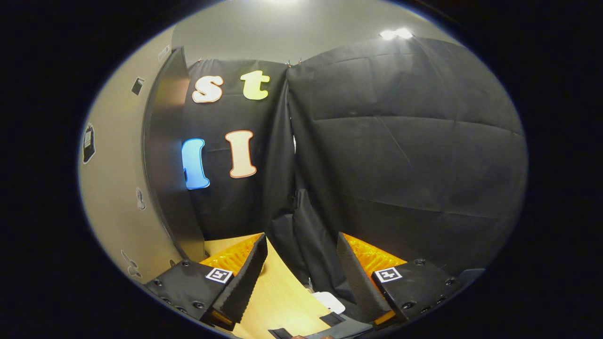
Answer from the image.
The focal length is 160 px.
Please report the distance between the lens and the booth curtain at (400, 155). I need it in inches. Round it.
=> 17 inches.
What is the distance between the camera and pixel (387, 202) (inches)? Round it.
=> 19 inches.
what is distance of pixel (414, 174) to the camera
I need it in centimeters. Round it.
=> 41 centimeters.
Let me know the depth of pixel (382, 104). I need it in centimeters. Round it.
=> 46 centimeters.
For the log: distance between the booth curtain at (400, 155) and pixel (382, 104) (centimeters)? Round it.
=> 23 centimeters.
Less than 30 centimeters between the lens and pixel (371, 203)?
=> No.
